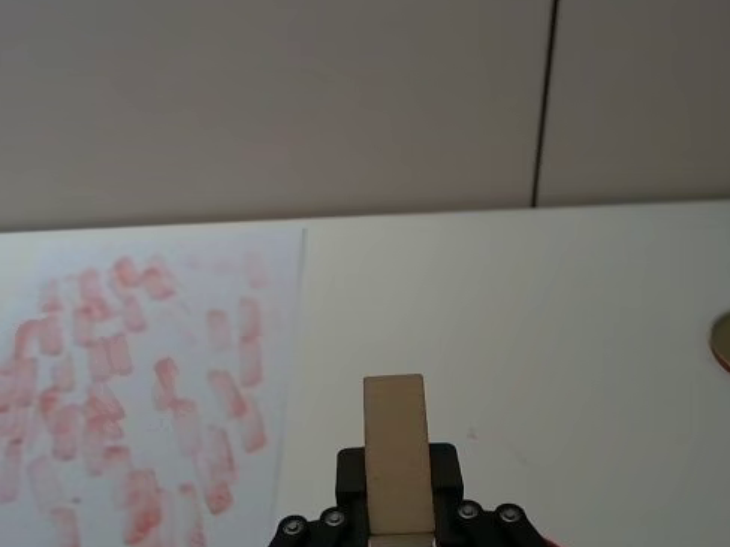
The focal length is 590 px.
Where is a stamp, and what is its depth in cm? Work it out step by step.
Location: (397, 455)
Edge pixels: (365, 465), (430, 461)
Size in pixels = sqrt((430 - 365)^2 + (465 - 461)^2) = 65 px
Real size: about 1.8 cm
Distance = focal length * real size / size in pixels = 590 * 1.8 / 65 = 16.3 cm
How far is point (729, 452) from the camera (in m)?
0.301
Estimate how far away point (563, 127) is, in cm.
42.8
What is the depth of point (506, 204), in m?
0.474
